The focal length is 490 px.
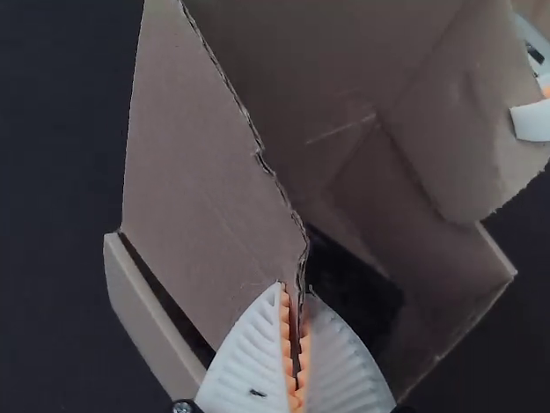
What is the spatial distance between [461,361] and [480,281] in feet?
0.235

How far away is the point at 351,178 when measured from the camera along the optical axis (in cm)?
31.3

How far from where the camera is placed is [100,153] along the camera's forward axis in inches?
12.63

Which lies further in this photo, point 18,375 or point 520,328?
point 520,328

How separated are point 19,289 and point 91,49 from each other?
226 millimetres

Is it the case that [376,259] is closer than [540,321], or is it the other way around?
[376,259]

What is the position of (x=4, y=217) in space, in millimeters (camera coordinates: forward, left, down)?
(272, 180, 6)

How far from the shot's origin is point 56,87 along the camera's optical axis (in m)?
0.343

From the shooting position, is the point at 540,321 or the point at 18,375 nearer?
the point at 18,375

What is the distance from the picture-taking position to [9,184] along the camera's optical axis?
28.5 centimetres

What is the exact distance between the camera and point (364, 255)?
279 millimetres

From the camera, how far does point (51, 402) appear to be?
0.722 feet

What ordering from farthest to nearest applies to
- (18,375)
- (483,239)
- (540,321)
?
(540,321), (483,239), (18,375)

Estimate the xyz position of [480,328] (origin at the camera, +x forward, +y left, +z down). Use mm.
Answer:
(330, -155, 92)

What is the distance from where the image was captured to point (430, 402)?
0.934 feet

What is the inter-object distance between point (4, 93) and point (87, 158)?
110 millimetres

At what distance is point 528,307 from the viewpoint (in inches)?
13.99

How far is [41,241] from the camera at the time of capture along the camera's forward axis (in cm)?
27.2

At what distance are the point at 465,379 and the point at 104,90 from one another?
0.350m

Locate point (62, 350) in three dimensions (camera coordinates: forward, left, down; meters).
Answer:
(0.240, 0.122, 0.081)

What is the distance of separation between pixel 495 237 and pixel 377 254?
0.171 m

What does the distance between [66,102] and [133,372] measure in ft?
0.697

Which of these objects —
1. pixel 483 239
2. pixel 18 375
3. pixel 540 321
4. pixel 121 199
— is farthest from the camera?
pixel 540 321
